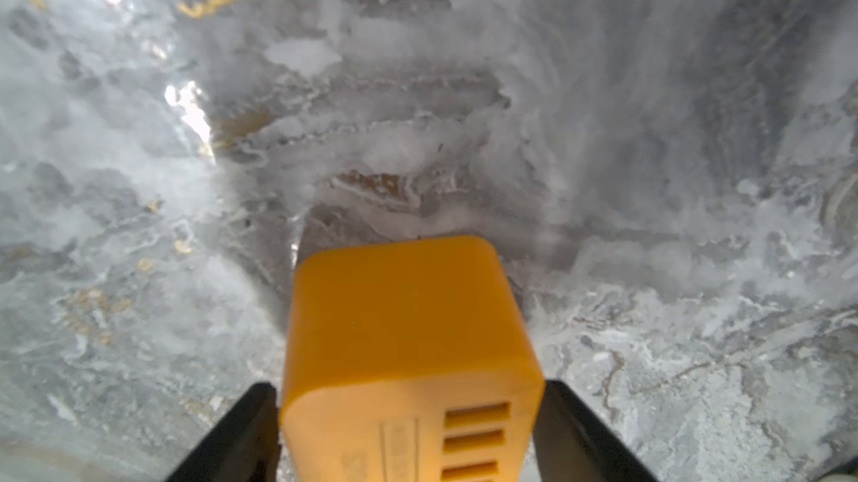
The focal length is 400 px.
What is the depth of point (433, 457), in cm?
8.1
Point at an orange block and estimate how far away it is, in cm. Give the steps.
Position in the image: (412, 372)
Edges: (283, 398), (540, 398)
Apparent size = 540 − 283 = 257 px
True size ≈ 4.7 cm
Distance from the camera = focal length × true size / apparent size = 400 × 4.7 / 257 = 7.3 cm
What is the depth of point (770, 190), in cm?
10.1
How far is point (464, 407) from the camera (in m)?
0.074
